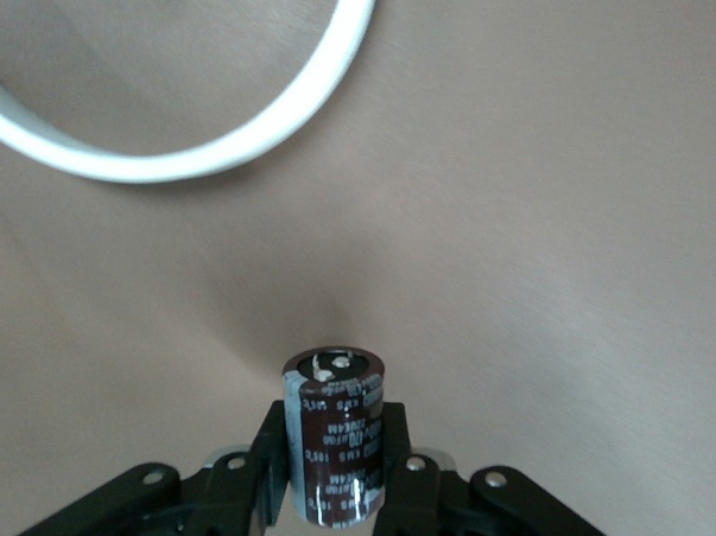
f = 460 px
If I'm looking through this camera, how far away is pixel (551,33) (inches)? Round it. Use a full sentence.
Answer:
The distance from the camera to pixel (551,33) is 6 inches.
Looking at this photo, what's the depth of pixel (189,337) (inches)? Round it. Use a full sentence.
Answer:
Measured from the camera, pixel (189,337) is 7 inches away.
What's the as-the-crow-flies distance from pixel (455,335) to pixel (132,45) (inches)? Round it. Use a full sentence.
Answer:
The distance from pixel (455,335) to pixel (132,45) is 6 inches.
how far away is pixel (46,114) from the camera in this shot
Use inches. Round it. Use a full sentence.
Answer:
In camera coordinates, pixel (46,114) has a depth of 7 inches.
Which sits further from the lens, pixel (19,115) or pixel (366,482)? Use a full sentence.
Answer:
Of the two, pixel (366,482) and pixel (19,115), the farther is pixel (19,115).
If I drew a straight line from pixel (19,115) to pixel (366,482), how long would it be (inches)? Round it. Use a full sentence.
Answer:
Pixel (19,115) and pixel (366,482) sit about 7 inches from each other.
